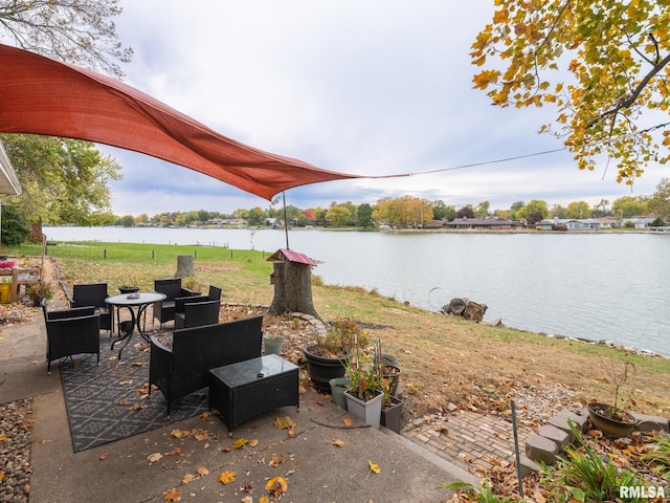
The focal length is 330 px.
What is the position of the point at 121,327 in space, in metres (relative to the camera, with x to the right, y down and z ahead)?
(-3.31, 1.18, 5.07)

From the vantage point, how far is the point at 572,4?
3166mm

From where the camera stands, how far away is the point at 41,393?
312 centimetres

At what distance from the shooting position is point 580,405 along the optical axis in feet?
12.6

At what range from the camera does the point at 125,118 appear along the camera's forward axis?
2781 mm

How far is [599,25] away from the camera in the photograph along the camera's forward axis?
301 cm

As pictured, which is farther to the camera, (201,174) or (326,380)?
(201,174)

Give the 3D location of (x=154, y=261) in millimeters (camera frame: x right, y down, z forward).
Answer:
(-9663, 532, 17484)

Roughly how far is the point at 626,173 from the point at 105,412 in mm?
6634

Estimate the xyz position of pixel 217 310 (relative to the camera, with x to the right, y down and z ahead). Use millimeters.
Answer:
(-1723, 865, 4781)

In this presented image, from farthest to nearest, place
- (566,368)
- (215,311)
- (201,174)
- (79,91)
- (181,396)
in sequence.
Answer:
(566,368), (215,311), (201,174), (181,396), (79,91)

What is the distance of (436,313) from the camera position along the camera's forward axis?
37.5 ft

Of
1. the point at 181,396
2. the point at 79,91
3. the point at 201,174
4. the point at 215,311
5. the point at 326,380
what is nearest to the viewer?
the point at 79,91

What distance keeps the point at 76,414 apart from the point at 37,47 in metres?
7.64

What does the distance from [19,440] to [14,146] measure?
10010 millimetres

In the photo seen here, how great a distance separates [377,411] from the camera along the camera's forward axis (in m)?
2.72

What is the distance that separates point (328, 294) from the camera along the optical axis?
12.5 meters

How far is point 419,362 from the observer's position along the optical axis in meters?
4.79

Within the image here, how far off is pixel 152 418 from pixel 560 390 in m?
4.91

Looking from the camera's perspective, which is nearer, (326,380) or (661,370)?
(326,380)

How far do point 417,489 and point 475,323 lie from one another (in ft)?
30.6

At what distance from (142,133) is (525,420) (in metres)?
4.75
